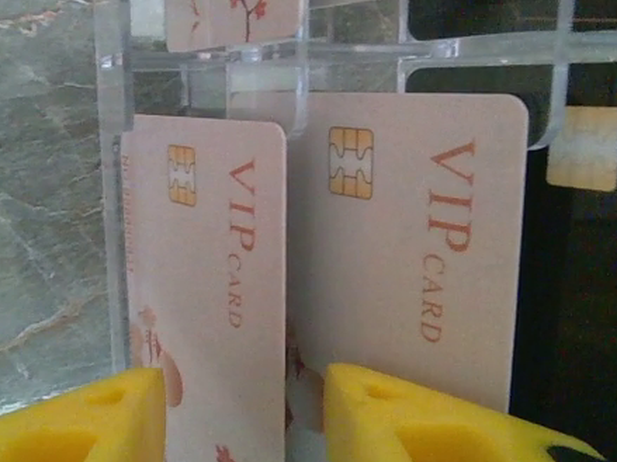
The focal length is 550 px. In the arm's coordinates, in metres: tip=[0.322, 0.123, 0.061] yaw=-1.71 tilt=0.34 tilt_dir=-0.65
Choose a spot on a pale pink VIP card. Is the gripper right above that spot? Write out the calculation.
Pale pink VIP card: at (203, 180)
Where the gripper would land: (243, 389)
Error right in the image ≈ -0.006 m
Error up in the image ≈ 0.035 m
Image right, in the arm's axes = (cos(yaw), sin(yaw)) = (cos(-1.71), sin(-1.71)) = (-0.139, -0.990)
Image up, in the arm's axes = (-sin(yaw), cos(yaw)) = (0.990, -0.139)
Move = error right · image right + error up · image up = -0.006 · (-0.139, -0.990) + 0.035 · (0.990, -0.139) = (0.035, 0.001) m
Goal = tip + move = (0.322, 0.123) + (0.035, 0.001) = (0.357, 0.124) m
Length of the move = √(0.035² + 0.001²) = 0.035 m
Lined up (within 0.02 m)? 0.035 ≥ 0.02, so no
